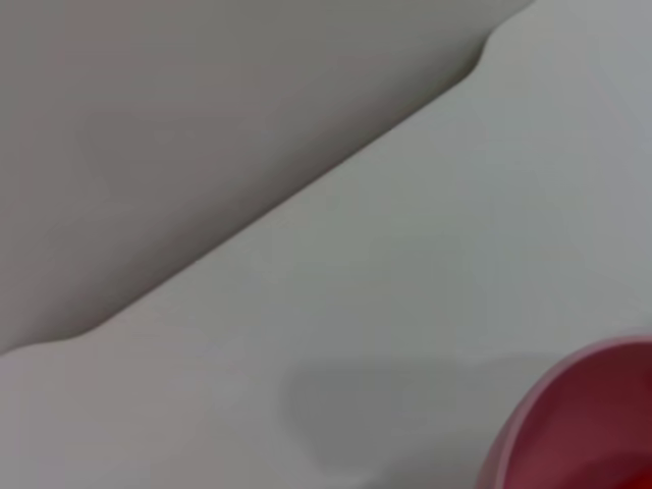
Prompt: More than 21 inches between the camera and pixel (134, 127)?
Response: No.

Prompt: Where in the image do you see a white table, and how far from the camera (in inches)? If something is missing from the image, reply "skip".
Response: (406, 255), 14.3 inches

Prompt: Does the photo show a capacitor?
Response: No.

